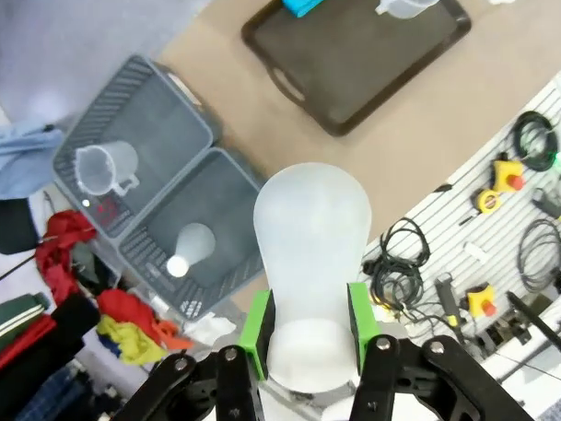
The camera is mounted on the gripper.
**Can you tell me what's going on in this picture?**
A gripper with green-lined fingers holds a translucent white container above a cluttered workspace with grey bins, a dark tray, cables and a pile of clothes.

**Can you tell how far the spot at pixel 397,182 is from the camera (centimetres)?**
66.1 centimeters

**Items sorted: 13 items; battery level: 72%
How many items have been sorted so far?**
13 items

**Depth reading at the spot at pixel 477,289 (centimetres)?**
85.7 centimeters

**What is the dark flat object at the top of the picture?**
It is a dark brown tray with a handle opening.

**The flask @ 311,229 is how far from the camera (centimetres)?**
17.3 centimeters

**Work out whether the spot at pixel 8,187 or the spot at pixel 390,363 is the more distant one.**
The spot at pixel 8,187

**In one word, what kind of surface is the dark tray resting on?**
Table

